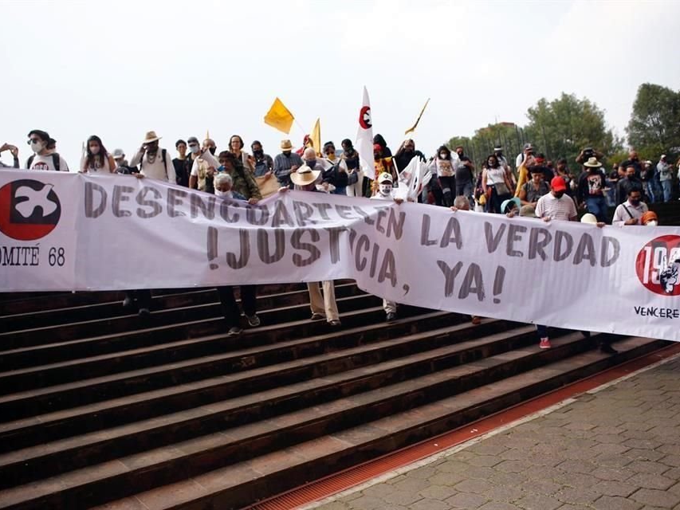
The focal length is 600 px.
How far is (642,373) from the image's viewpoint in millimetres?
7910

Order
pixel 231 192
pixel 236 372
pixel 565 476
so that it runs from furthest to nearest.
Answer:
pixel 231 192 > pixel 236 372 > pixel 565 476

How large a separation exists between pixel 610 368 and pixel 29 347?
728cm

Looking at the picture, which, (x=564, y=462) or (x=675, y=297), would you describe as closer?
(x=564, y=462)

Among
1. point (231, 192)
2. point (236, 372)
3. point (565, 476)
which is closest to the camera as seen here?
point (565, 476)

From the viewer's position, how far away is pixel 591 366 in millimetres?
8048

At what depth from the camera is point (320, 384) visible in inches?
255

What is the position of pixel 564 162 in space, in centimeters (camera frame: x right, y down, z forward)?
(555, -228, 1486)

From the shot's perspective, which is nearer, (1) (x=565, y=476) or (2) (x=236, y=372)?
(1) (x=565, y=476)

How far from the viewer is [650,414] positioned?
20.5 ft

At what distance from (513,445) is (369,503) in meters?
1.76

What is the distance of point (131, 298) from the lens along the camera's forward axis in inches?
304

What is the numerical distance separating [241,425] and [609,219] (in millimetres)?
12566

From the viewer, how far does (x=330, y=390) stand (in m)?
6.41

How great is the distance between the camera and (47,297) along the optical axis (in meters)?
7.54

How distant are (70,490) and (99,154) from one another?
467 centimetres

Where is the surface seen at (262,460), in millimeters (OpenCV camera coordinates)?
(-678, 1806, 5259)

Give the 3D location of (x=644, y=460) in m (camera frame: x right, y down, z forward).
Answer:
(2.60, 1.75, 5.11)

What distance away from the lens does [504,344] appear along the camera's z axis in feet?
27.4

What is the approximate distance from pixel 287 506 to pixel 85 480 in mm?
1552

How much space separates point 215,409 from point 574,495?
3.21 meters

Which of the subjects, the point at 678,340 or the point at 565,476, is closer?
the point at 565,476

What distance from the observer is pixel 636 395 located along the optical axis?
274 inches
